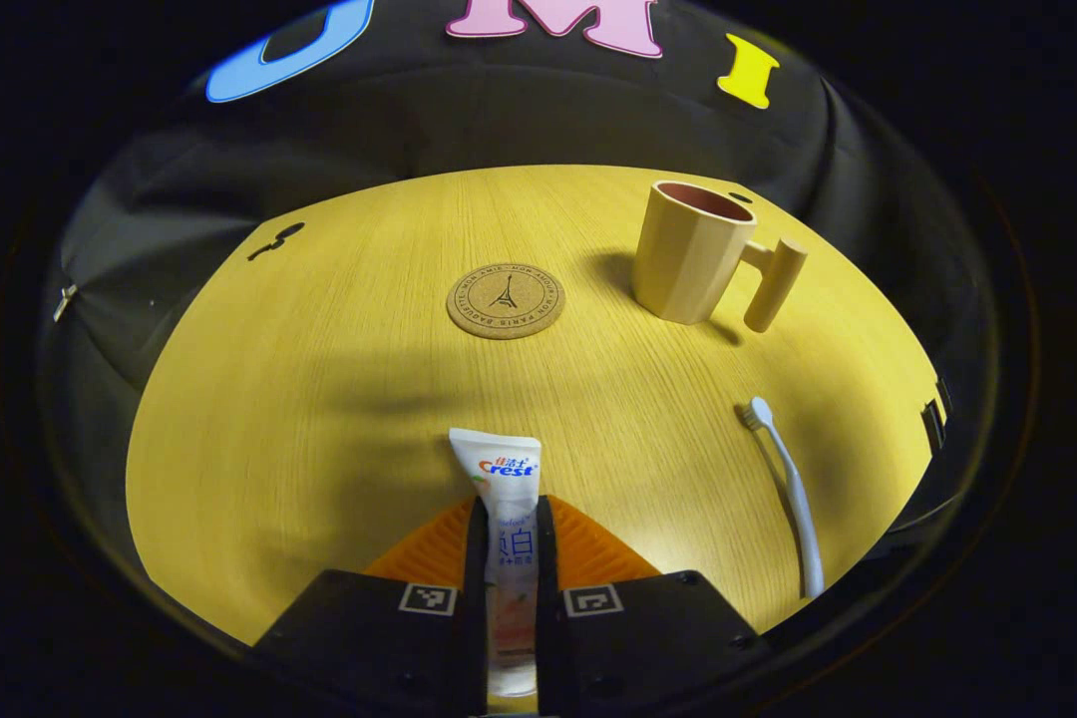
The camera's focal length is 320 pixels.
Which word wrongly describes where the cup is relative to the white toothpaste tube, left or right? left
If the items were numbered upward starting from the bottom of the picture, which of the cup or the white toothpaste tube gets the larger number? the cup
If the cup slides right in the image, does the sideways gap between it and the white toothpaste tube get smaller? no
